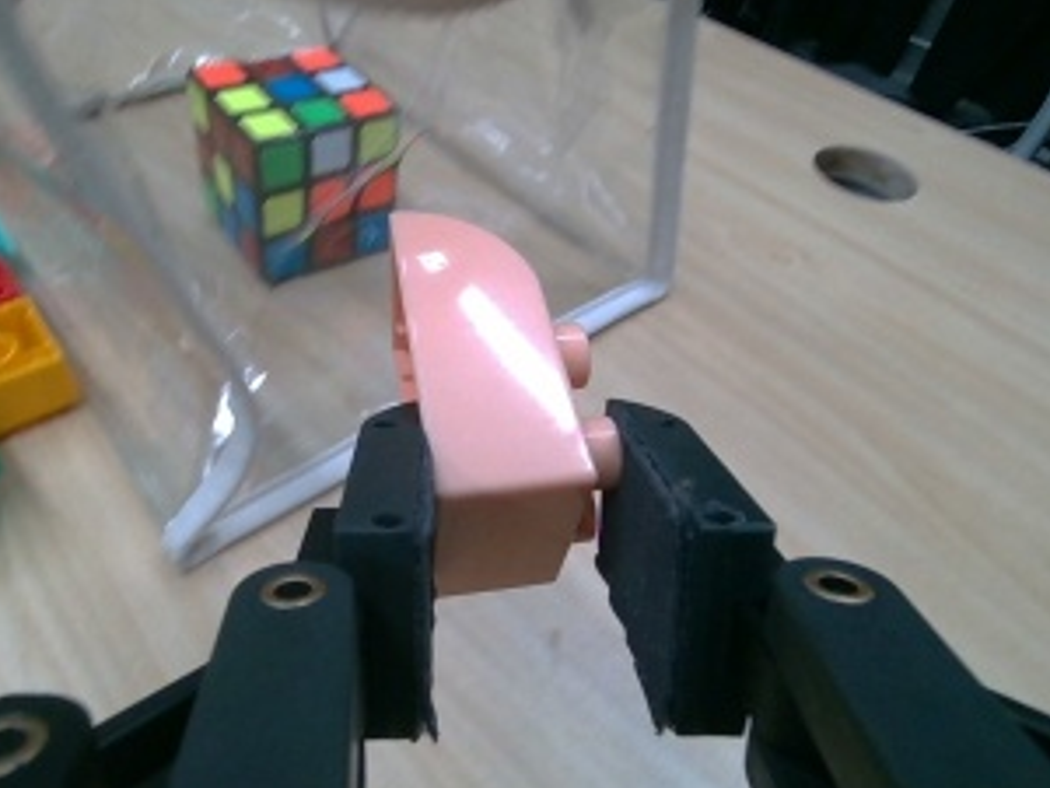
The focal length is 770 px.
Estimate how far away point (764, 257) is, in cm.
31.7
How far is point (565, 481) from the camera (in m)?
0.09
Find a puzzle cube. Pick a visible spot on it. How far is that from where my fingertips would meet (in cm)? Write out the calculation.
Where the fingertips would meet: pixel (514, 454), depth ≈ 11.2 cm
Puzzle cube: pixel (292, 117), depth ≈ 24.9 cm
Forward = object depth − fingertip depth = 24.9 − 11.2 = 13.7 cm
Right of the fingertips ≈ -6.2 cm
Down from the fingertips ≈ -10.2 cm
Total distance = √(forward² + right² + down²) = √(13.7² + (-6.2)² + (-10.2)²) = 18.2 cm
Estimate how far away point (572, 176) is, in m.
0.35
